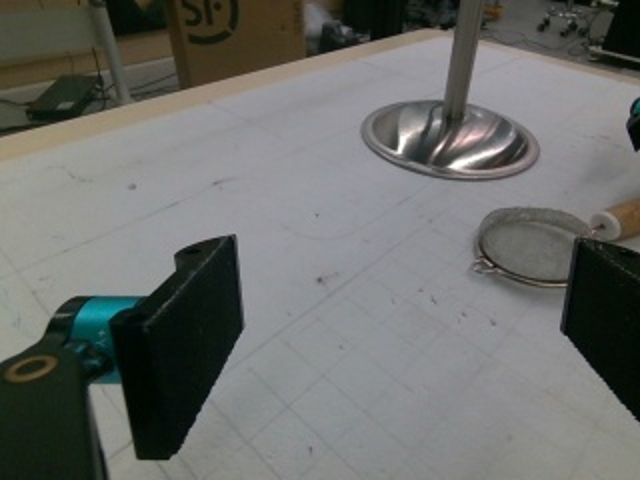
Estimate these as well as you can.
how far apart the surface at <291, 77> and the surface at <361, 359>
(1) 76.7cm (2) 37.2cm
2
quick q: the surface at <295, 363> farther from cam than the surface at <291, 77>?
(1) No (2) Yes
1
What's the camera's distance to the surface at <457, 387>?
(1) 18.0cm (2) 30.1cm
1
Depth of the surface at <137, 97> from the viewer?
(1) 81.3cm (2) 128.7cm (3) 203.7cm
3
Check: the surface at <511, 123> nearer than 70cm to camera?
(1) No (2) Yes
2
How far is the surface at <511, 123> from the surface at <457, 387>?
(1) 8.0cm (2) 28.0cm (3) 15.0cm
2
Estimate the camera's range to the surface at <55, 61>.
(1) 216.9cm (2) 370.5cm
1
